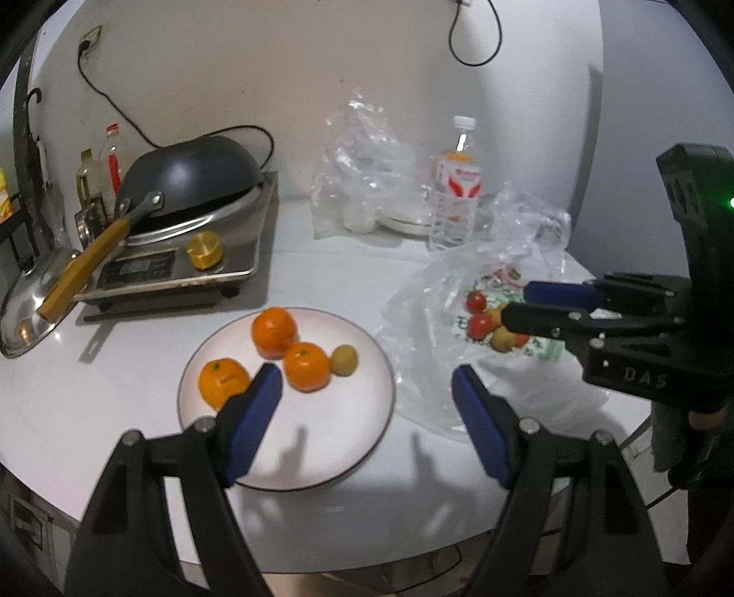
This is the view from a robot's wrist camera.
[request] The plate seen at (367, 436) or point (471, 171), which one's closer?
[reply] the plate seen at (367, 436)
